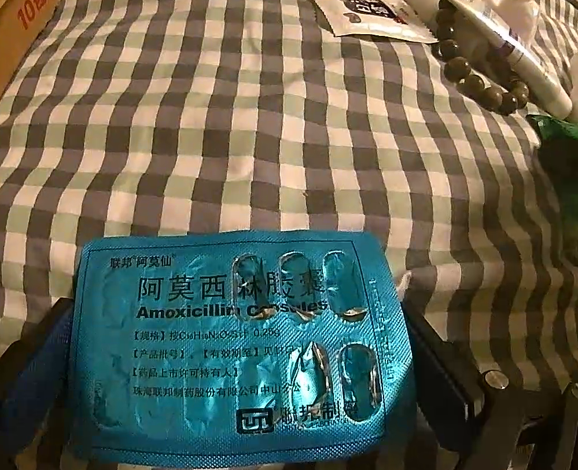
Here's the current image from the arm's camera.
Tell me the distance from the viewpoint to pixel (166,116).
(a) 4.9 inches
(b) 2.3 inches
a
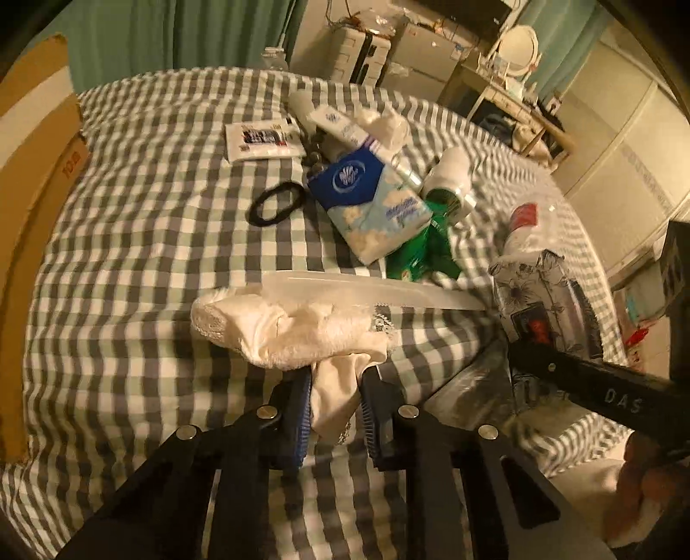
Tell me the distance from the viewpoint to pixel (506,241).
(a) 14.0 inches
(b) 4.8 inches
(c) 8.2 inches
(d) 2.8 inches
c
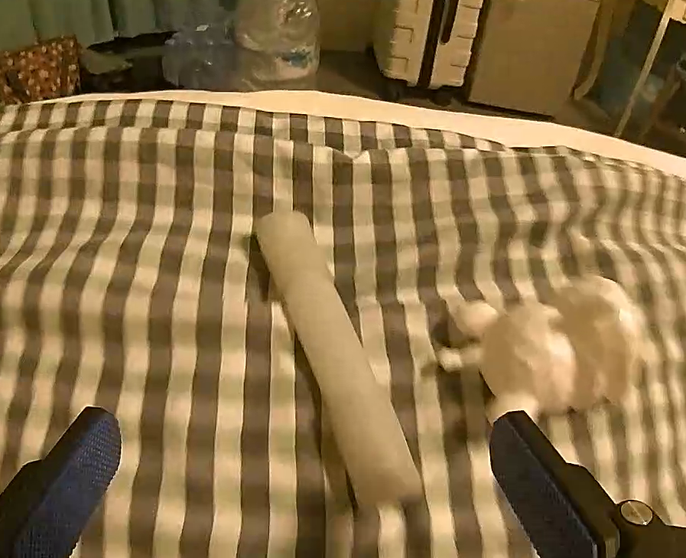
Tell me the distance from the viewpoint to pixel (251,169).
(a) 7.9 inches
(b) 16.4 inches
a
